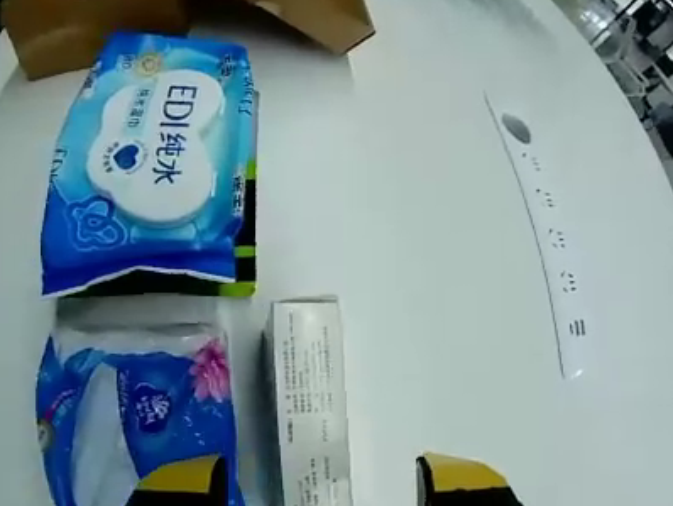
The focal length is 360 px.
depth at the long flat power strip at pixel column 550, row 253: 0.29 meters
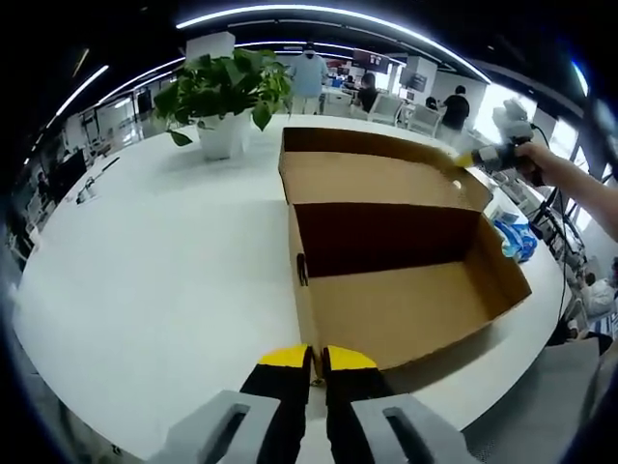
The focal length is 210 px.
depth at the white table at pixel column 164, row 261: 0.23 meters
